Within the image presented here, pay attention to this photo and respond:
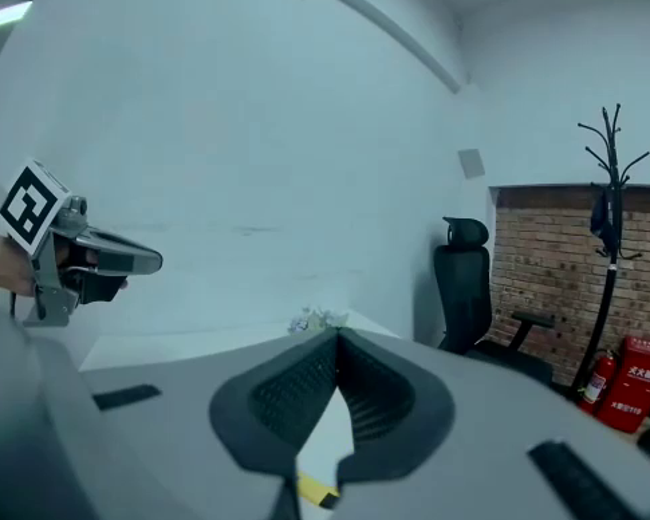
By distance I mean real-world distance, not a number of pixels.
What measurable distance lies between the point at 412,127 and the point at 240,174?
0.886m

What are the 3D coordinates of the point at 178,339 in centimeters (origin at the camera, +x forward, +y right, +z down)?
(48.3, -39.3, 22.6)

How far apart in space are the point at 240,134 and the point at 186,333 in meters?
0.583

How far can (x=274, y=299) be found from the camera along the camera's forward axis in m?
0.640

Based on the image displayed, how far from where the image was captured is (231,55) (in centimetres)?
40.2

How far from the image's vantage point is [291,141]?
56.9 cm

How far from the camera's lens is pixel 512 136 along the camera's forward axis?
91.8 cm

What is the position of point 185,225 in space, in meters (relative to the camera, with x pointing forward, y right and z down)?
(0.473, -0.366, -0.079)

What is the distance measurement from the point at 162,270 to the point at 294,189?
0.439 m

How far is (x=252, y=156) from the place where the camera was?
1.713 feet

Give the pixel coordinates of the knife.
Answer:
[312, 492]

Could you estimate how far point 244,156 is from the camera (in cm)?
51.0

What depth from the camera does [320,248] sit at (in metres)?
0.697

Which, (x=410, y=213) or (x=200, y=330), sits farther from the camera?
(x=410, y=213)

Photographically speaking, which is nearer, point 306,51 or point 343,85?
point 306,51

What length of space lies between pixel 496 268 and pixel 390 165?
1273 millimetres

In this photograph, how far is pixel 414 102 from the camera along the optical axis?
33.02 inches

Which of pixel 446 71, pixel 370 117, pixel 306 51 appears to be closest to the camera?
pixel 306 51
